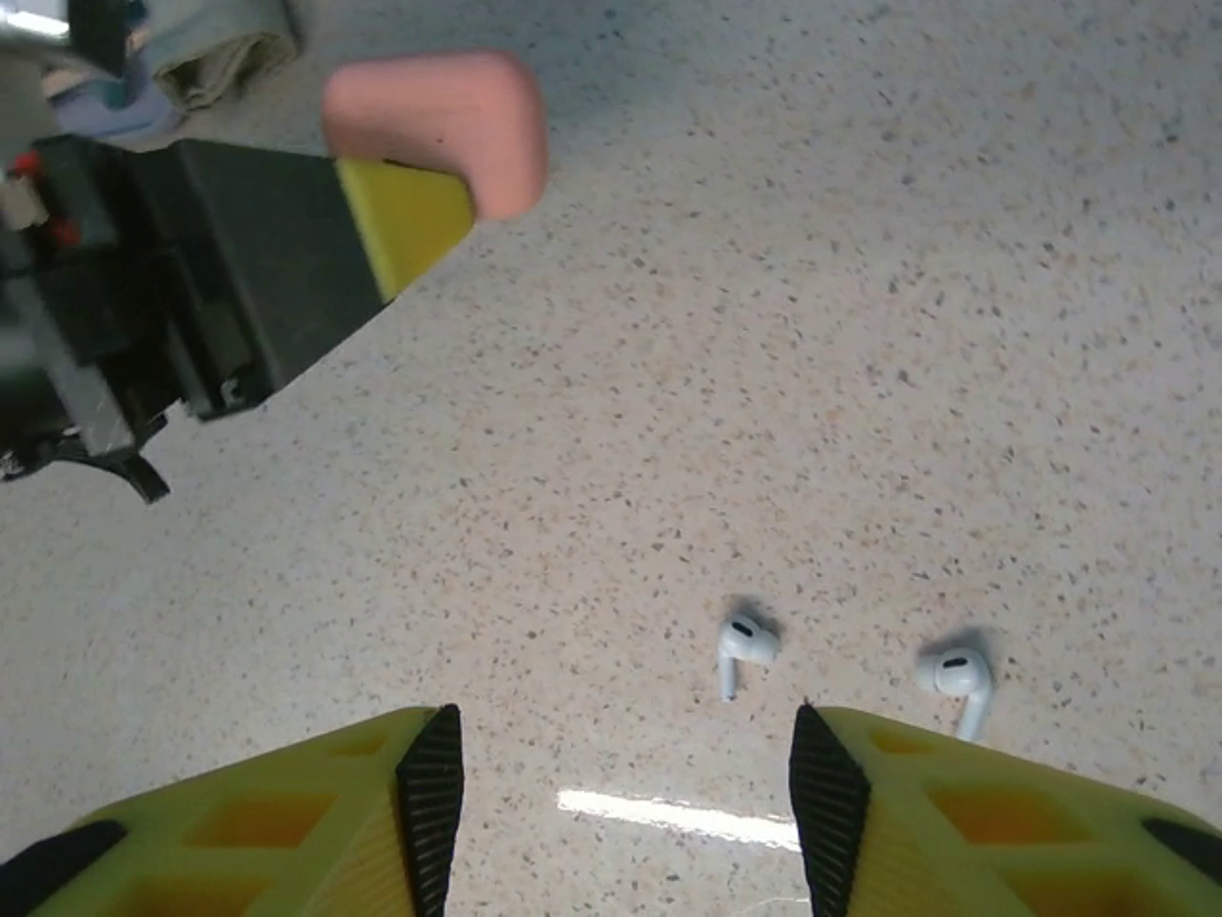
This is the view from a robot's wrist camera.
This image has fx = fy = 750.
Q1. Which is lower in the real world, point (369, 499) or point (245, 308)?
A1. point (369, 499)

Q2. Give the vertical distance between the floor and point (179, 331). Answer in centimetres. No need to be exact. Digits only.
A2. 16

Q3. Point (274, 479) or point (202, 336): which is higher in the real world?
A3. point (202, 336)

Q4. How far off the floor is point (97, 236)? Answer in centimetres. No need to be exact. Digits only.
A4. 18

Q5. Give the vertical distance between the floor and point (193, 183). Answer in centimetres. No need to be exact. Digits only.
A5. 17

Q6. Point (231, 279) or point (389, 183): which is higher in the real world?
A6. point (231, 279)

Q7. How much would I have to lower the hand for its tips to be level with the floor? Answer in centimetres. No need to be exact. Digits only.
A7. 19

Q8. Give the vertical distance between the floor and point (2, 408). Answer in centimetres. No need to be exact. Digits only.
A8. 18

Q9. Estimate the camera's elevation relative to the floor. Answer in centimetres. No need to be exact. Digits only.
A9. 27

